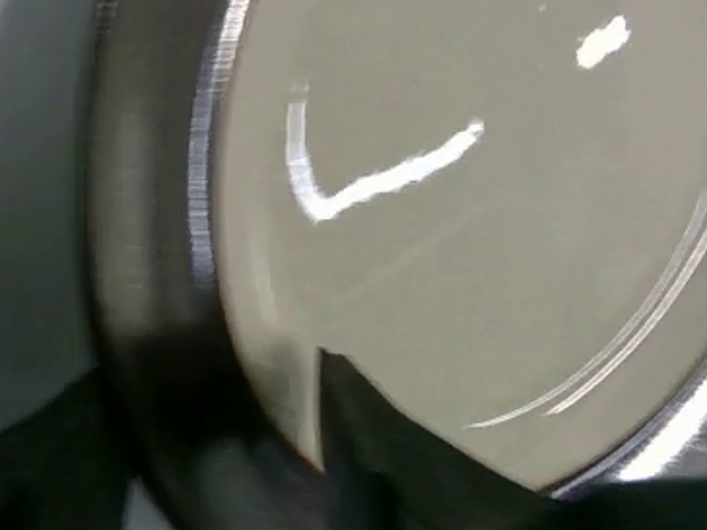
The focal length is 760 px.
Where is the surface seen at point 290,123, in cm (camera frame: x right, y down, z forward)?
(-1.2, -2.6, 14.1)

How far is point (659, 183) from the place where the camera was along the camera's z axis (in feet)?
0.663

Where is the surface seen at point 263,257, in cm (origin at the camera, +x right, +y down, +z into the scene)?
(-1.7, -0.1, 14.5)

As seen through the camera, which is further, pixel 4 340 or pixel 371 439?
pixel 4 340

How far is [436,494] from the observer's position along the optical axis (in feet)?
0.259

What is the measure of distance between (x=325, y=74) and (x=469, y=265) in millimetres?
57

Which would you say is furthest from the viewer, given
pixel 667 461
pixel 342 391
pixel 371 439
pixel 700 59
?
pixel 667 461

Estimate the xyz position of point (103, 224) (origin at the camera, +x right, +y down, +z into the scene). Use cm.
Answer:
(-3.9, -0.6, 11.5)

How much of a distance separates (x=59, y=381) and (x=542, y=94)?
0.388 ft

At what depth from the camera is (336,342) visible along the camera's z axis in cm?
15.9

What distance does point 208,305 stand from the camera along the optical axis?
130mm

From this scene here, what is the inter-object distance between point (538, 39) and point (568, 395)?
9.3cm

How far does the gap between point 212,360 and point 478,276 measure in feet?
0.232

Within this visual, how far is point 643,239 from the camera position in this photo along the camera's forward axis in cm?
20.5

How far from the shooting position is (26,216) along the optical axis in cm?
12.3

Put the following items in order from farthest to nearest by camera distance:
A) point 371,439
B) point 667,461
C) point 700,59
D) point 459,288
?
point 667,461 > point 700,59 > point 459,288 > point 371,439

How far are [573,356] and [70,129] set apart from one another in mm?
140

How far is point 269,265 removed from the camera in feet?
0.477

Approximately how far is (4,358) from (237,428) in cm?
4.4

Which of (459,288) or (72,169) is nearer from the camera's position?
(72,169)

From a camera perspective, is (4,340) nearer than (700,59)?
Yes

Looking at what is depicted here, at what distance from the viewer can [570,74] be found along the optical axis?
17.5 cm

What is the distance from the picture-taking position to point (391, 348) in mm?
168
